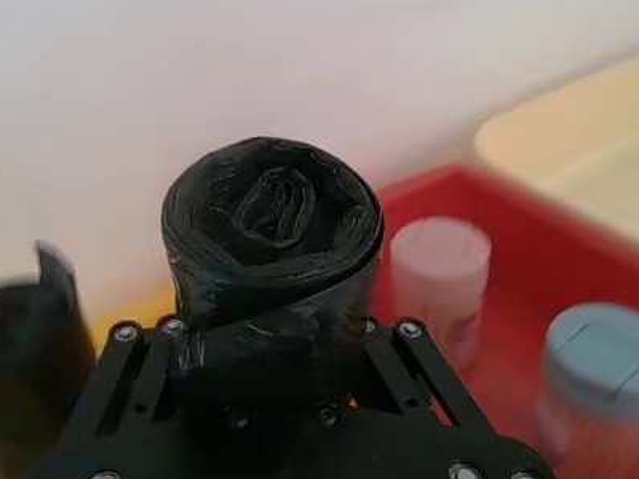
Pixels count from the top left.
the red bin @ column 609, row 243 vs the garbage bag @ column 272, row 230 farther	the red bin
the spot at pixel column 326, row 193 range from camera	5 inches
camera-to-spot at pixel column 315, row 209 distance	5 inches
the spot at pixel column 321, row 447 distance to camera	5 inches
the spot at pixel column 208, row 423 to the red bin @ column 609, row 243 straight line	12 inches
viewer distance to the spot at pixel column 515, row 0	18 inches
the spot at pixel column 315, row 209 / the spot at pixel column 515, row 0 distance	15 inches
